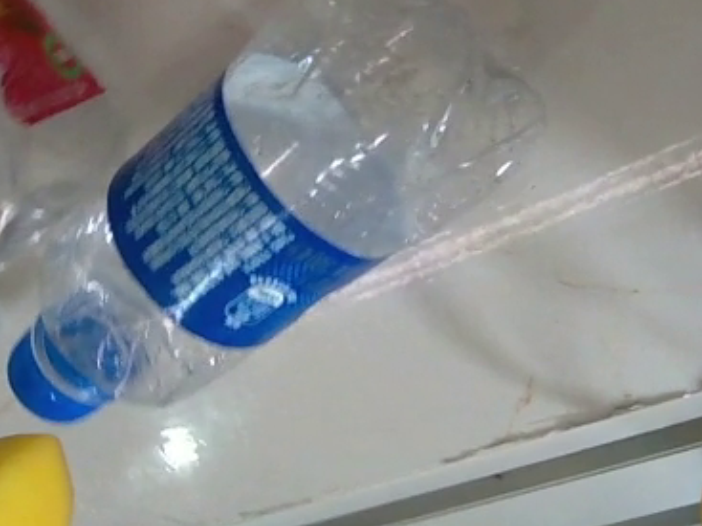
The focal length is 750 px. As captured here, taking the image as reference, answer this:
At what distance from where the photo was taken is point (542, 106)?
0.187 m

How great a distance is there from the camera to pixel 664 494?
231 millimetres

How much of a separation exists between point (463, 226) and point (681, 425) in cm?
8.9

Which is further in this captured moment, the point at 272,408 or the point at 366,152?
the point at 272,408

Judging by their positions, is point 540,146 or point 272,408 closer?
point 540,146

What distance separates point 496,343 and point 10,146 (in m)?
0.137

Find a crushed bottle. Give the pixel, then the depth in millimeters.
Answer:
(287, 228), 150 millimeters

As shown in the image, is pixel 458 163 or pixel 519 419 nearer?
pixel 458 163

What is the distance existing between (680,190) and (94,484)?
214mm

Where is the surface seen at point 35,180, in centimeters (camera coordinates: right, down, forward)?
(-7.1, -1.9, 17.2)

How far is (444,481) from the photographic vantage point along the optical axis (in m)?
0.244

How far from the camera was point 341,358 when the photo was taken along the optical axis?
230mm

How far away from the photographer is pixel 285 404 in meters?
0.241

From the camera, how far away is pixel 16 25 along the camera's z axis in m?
0.177

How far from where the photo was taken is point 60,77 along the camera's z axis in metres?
0.183

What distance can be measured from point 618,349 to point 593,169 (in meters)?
0.054

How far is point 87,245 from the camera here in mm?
179

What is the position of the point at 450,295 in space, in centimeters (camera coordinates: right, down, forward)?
(2.8, 0.9, 21.4)
